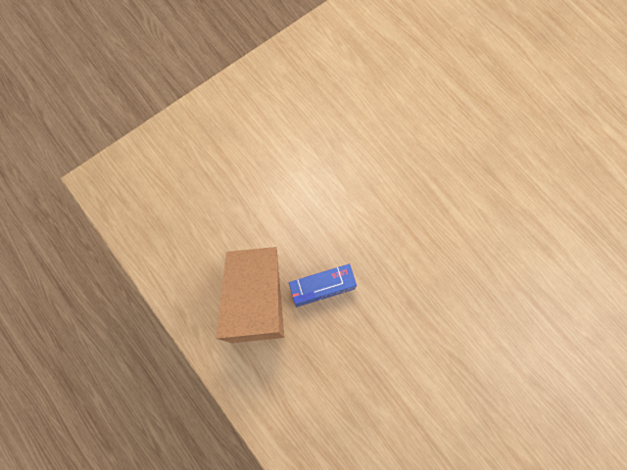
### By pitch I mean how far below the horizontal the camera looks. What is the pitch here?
75°

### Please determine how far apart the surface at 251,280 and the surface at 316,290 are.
9 cm

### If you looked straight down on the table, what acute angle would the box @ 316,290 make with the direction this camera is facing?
73°

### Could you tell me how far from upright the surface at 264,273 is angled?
47°

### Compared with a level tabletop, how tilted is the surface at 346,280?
0°

